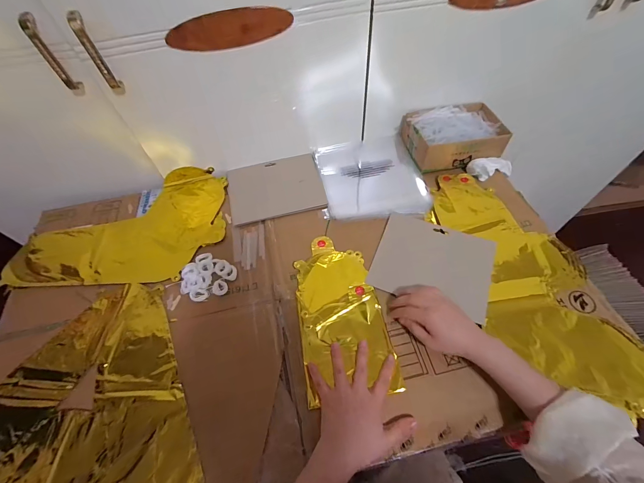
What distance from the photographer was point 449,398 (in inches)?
16.64

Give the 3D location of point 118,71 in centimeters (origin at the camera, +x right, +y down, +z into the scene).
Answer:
(-33.3, -27.8, 48.7)

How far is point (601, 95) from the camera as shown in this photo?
3.354 ft

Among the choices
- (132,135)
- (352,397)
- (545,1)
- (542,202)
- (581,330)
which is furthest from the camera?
(542,202)

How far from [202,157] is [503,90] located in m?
1.250

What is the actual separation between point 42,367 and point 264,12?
664 millimetres

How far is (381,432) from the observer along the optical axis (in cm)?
39.1

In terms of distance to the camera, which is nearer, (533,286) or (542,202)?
(533,286)

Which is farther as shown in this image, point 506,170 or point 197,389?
point 506,170

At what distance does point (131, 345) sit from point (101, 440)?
12.6 cm

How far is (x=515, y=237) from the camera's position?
21.83 inches

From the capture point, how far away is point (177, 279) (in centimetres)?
53.9

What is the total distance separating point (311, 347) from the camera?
0.461 metres

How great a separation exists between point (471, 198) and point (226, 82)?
20.94 inches

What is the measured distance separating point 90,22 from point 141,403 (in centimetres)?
57.0

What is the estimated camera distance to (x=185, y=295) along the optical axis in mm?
521

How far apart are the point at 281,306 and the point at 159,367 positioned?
203 mm

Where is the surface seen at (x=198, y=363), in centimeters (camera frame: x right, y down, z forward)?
(-19.1, 18.8, 46.0)

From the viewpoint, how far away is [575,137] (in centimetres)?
113.3

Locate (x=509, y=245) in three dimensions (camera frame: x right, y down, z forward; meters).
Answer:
(0.345, 0.006, 0.548)

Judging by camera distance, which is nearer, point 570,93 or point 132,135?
point 132,135

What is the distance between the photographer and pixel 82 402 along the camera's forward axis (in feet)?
1.428

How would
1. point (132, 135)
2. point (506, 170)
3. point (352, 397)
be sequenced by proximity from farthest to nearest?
1. point (506, 170)
2. point (132, 135)
3. point (352, 397)
